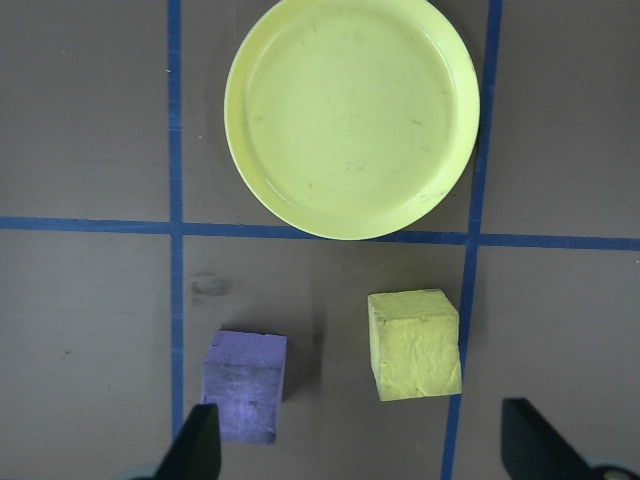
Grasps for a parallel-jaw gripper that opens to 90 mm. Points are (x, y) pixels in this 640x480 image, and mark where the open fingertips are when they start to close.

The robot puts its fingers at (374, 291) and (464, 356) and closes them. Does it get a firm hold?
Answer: Yes

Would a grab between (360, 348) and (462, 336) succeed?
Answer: Yes

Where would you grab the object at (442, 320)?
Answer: [[360, 343], [463, 337]]

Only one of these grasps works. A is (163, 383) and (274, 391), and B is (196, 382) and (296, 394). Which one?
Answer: B

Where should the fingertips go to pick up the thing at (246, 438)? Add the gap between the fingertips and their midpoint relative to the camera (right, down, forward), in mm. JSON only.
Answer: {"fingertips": [[195, 367], [298, 398]], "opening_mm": 85, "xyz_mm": [-61, 114, 366]}

